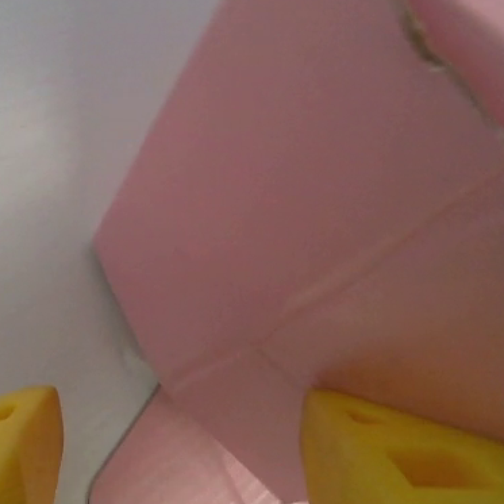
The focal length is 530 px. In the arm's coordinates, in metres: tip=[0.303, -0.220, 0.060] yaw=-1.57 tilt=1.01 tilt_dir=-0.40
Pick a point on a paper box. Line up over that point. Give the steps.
Paper box: pixel (323, 203)
Going straight down, the gripper lands at: (94, 427)
Error right in the image: about -0.003 m
Error up in the image: about 0.024 m
Image right, in the arm's axes = (cos(yaw), sin(yaw)) = (cos(-1.57), sin(-1.57)) = (0.001, -1.000)
Image up, in the arm's axes = (-sin(yaw), cos(yaw)) = (1.000, 0.001)
Move = error right * image right + error up * image up = -0.003 * (0.001, -1.000) + 0.024 * (1.000, 0.001) = (0.024, 0.003) m
Goal = tip + move = (0.303, -0.220) + (0.024, 0.003) = (0.327, -0.217) m
Distance to move = sqrt(0.024^2 + 0.003^2) = 0.024 m
Lined up before the move (within 0.02 m)? 0.024 >= 0.02, so no
